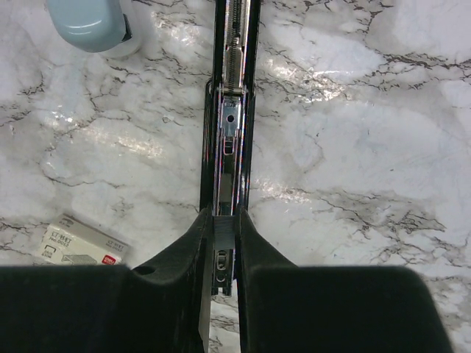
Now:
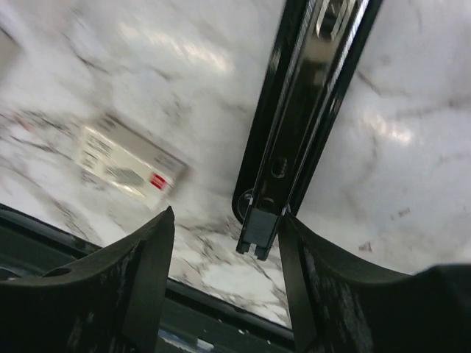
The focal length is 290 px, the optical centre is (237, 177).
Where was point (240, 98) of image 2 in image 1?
[167, 196]
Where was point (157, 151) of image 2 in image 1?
[106, 238]
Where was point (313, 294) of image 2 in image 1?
on the gripper
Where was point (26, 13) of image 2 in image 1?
[6, 149]
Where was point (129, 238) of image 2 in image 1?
on the gripper
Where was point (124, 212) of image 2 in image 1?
hidden
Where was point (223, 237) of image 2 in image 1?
hidden
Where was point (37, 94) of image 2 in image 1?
[1, 204]
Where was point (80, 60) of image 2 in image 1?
[47, 178]
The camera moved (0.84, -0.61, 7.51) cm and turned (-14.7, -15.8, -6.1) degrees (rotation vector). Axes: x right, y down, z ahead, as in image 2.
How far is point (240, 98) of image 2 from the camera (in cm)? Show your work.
In image 1: (167, 196)
Lens distortion: small
Without the rotation = (167, 196) rotated by (14.7, 15.8, 6.1) degrees = (250, 118)
Disparity in y = 118 - 98 = 20 px
Pixels from centre = 118 - 177 = -59 px
Depth = (focal length · move down - pixels from centre · move ahead) / disparity = (290 · (-0.61) - (-59) · 7.51) / 20 = (-176.9 - (-443.09)) / 20 = 266.19 / 20 = 13.3 cm
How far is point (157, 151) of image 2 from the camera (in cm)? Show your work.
In image 1: (106, 238)
Lens distortion: small
Without the rotation = (106, 238) rotated by (14.7, 15.8, 6.1) degrees = (194, 152)
Disparity in x = 194 - 157 = 37 px
Pixels from centre = 194 - 237 = -43 px
Depth = (focal length · move right - pixels from centre · move ahead) / disparity = (290 · 0.84 - (-43) · 7.51) / 37 = (243.6 - (-322.93)) / 37 = 566.53 / 37 = 15.3 cm
